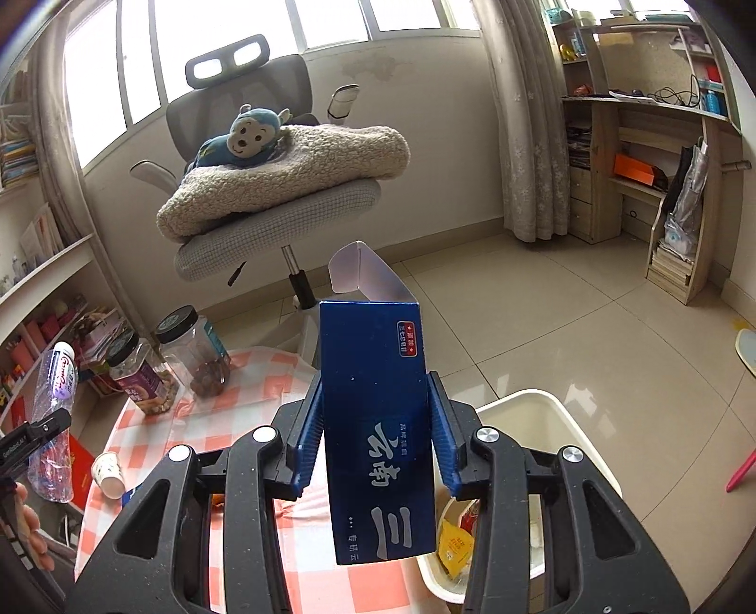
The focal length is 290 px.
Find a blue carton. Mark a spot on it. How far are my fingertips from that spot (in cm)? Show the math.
Where the fingertips would meet: at (380, 389), depth ≈ 12.9 cm
Blue carton: at (376, 414), depth ≈ 10.2 cm
Forward = object depth - fingertip depth = 10.2 - 12.9 = -2.7 cm
Right of the fingertips ≈ -0.2 cm
Down from the fingertips ≈ 0.2 cm
Straight-line distance = √(forward² + right² + down²) = √((-2.7)² + (-0.2)² + 0.2²) = 2.7 cm
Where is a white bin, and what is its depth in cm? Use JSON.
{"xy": [531, 416], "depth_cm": 34.3}
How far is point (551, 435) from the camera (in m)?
0.32
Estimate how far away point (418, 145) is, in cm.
115.7
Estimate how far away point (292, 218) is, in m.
0.51
